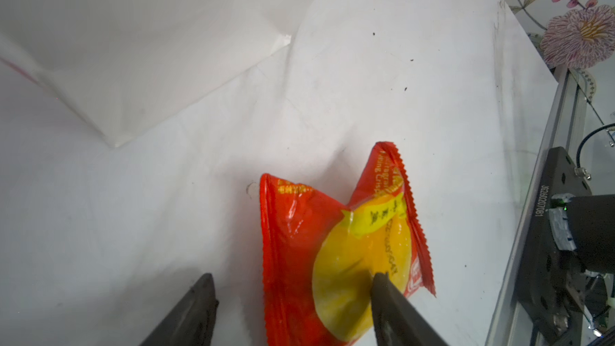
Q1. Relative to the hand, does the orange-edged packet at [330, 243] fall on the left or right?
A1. To bring the tool in line with the orange-edged packet at [330, 243], nudge it right.

